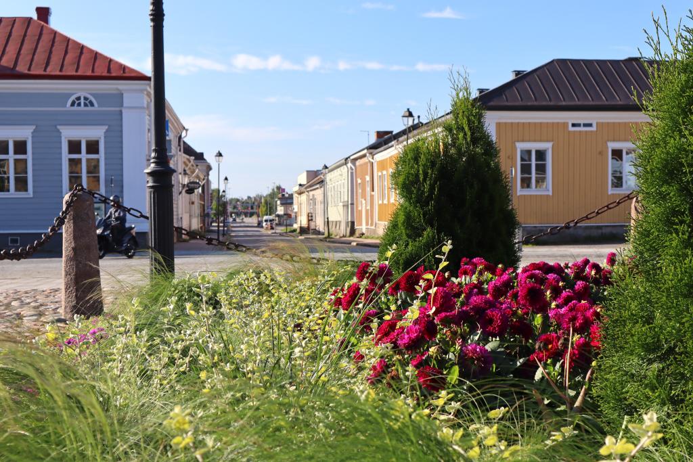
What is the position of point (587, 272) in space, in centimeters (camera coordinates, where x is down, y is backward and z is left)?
(27, -442, -159)

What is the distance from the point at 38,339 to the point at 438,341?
75.0 inches

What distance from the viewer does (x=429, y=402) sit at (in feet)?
7.60

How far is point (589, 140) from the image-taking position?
21078mm

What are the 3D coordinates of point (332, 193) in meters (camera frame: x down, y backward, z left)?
(-2.64, -47.56, 0.98)

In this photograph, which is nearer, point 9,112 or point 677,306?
point 677,306

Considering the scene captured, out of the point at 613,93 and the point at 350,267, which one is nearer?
the point at 350,267

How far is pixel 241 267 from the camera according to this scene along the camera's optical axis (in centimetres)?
582

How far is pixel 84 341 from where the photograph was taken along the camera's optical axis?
310cm

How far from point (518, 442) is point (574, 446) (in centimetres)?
18

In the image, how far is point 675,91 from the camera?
7.88ft

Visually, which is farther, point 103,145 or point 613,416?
point 103,145

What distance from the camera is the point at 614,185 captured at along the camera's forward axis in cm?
2136

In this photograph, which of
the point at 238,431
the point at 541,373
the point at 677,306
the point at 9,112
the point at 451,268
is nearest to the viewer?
the point at 238,431

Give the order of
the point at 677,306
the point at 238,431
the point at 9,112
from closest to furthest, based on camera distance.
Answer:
the point at 238,431, the point at 677,306, the point at 9,112

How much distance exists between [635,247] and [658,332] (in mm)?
375

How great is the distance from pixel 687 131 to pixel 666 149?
0.29 ft

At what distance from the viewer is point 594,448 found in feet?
7.66

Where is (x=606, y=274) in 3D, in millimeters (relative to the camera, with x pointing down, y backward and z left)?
(266, -4117, -1596)

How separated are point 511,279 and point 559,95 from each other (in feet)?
62.4

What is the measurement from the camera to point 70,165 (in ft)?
68.7

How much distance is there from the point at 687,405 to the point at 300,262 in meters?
4.12

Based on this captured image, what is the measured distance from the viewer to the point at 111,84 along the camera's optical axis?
20734 mm
